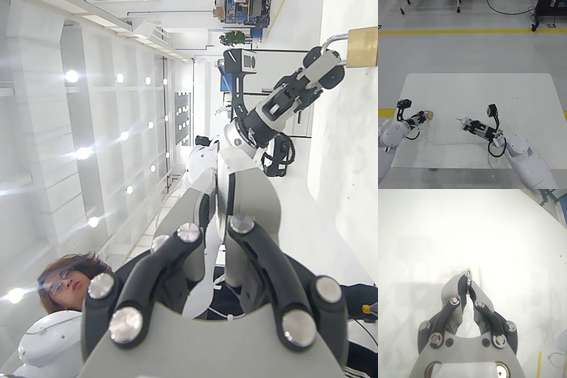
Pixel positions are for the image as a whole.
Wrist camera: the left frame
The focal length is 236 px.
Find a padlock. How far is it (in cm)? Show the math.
Pixel: (363, 47)
Edges: (350, 30), (352, 67)
Span in the image = √((352 − 350)² + (67 − 30)²) = 37 px
Actual span ≈ 4.3 cm
Depth = focal length × actual span / span in the image = 236 × 4.3 / 37 = 27.4 cm
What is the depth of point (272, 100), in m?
0.320
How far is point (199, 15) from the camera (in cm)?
440.2
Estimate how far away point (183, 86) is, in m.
5.419
